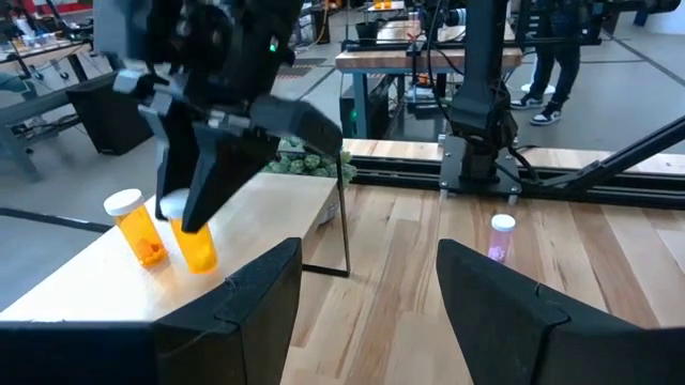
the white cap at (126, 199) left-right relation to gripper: left
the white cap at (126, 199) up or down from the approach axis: down
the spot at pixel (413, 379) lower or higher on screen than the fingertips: lower
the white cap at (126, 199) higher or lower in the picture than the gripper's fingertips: higher
